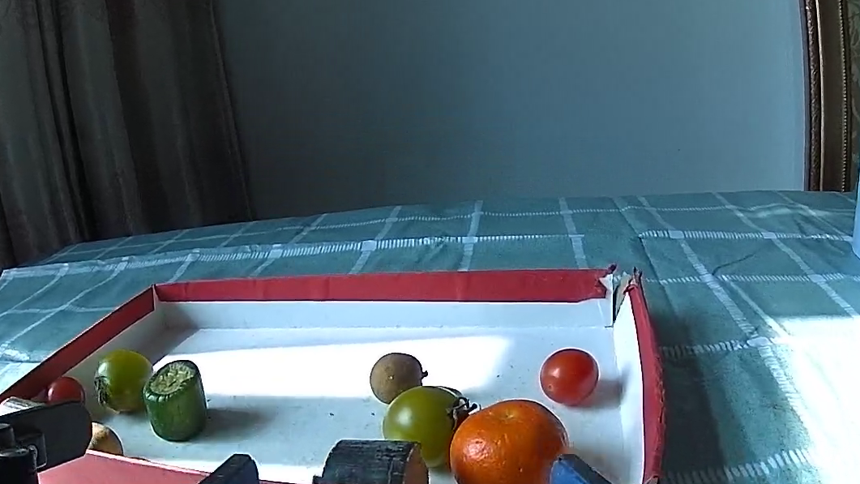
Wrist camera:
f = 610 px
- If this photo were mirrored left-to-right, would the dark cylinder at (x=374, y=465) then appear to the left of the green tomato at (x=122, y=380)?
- Yes
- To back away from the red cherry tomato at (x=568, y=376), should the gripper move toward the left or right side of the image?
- Left
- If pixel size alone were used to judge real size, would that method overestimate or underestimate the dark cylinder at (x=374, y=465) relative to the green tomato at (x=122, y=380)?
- Overestimate
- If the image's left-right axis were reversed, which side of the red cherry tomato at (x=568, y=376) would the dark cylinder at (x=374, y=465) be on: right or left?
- Right
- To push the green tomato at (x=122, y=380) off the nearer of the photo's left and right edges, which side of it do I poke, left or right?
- Right
